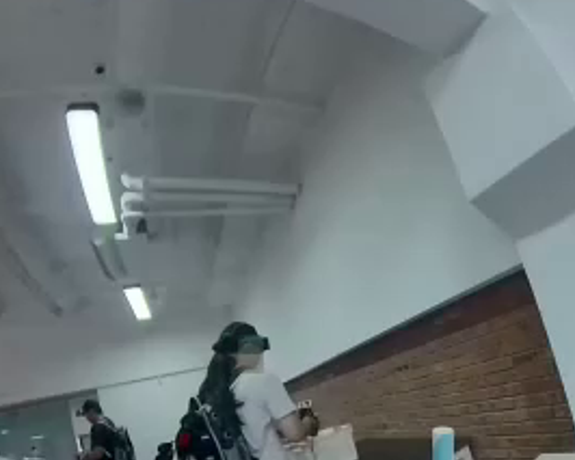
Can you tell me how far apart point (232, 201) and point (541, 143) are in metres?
2.506

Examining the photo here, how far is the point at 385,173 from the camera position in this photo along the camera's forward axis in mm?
1713

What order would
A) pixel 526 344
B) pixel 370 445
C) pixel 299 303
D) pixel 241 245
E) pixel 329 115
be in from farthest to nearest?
pixel 241 245
pixel 299 303
pixel 329 115
pixel 370 445
pixel 526 344

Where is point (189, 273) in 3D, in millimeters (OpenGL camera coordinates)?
(-1349, -548, -4793)

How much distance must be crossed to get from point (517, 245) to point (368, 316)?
1106 mm

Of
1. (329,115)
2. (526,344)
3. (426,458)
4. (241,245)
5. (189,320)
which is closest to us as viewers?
(526,344)

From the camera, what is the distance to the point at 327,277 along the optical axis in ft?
7.750

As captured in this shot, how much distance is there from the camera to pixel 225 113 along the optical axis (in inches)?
110.74

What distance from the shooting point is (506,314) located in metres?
1.049

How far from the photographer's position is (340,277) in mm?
2156

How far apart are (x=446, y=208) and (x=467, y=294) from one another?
40.3 centimetres

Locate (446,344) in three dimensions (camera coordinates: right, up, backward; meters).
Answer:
(0.733, -0.544, -1.375)

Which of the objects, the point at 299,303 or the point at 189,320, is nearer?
the point at 299,303

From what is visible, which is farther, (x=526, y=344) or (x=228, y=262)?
(x=228, y=262)

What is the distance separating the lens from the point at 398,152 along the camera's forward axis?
5.285 ft

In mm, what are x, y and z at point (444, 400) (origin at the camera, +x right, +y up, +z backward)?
(733, -859, -1361)

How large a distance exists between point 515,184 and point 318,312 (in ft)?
6.380

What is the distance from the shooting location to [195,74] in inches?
92.35

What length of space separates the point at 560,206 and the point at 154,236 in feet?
10.819

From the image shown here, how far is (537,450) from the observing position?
81.2 centimetres

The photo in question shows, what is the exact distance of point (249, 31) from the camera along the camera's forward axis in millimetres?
2133

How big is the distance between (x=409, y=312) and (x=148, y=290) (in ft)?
13.628
